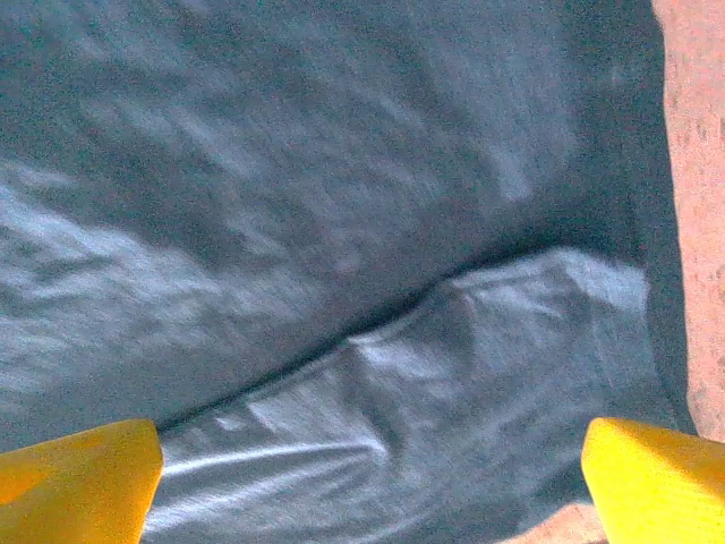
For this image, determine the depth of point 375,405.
Approx. 18.6 cm
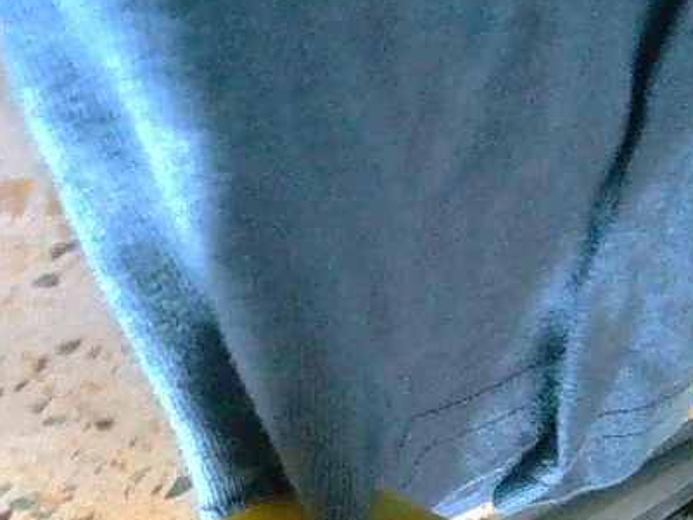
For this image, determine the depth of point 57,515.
Approx. 7.2 cm
